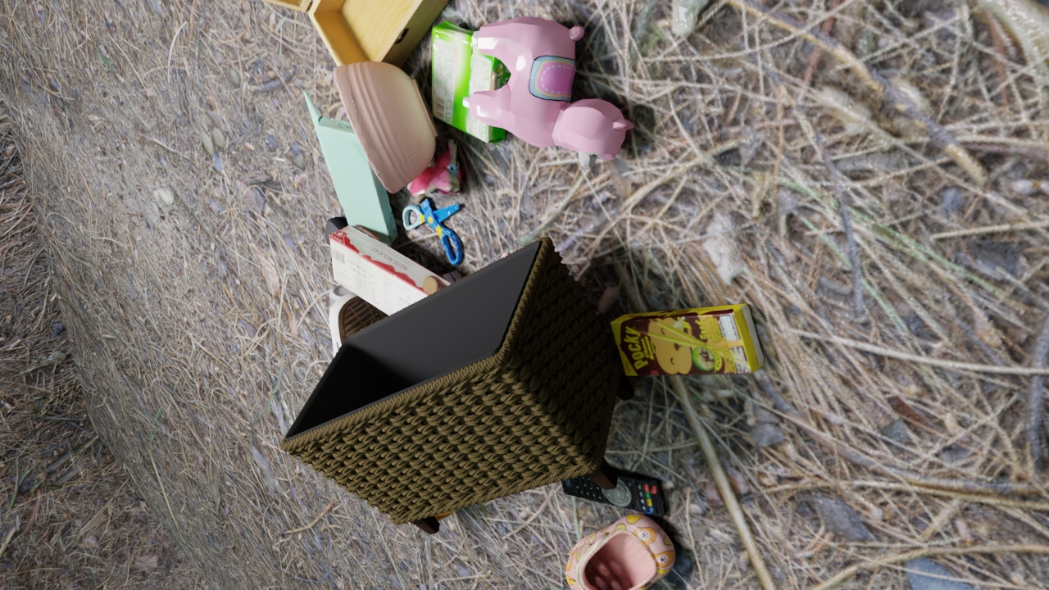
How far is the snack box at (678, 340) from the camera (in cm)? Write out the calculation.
Opposite edges: (618, 349), (757, 337)
Real size across the line of sight ≈ 13.5 cm
Apparent size = sqrt((757 - 618)^2 + (349 - 337)^2) = 140 px
Focal length ≈ 750 px
Depth = focal length * real size / apparent size = 750 * 13.5 / 140 = 72.3 cm
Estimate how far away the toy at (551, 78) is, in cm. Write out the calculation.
Opposite edges: (467, 108), (619, 108)
Real size across the line of sight ≈ 14.1 cm
Apparent size = 619 - 467 = 152 px
Depth = focal length * real size / apparent size = 750 * 14.1 / 152 = 69.6 cm
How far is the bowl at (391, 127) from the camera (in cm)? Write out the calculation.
Opposite edges: (354, 63), (406, 185)
Real size across the line of sight ≈ 14.8 cm
Apparent size = sqrt((406 - 354)^2 + (185 - 63)^2) = 133 px
Depth = focal length * real size / apparent size = 750 * 14.8 / 133 = 83.5 cm
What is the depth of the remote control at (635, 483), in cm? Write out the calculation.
Opposite edges: (561, 481), (667, 508)
Real size across the line of sight ≈ 12.8 cm
Apparent size = sqrt((667 - 561)^2 + (508 - 481)^2) = 109 px
Depth = focal length * real size / apparent size = 750 * 12.8 / 109 = 88.1 cm
